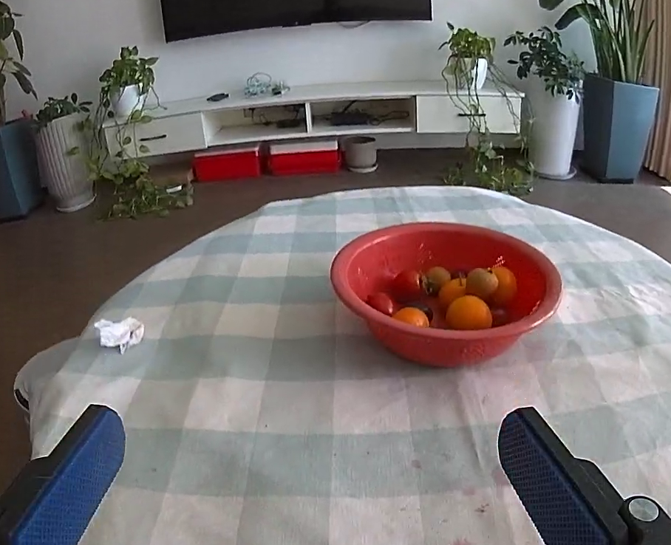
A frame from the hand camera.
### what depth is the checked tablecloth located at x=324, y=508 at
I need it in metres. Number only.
0.25

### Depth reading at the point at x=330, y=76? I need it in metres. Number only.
2.21

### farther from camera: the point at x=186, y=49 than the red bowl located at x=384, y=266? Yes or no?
yes

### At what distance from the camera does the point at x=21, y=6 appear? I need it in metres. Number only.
1.80

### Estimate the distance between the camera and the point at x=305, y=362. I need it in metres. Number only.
0.37

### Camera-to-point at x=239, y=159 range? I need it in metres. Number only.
2.20

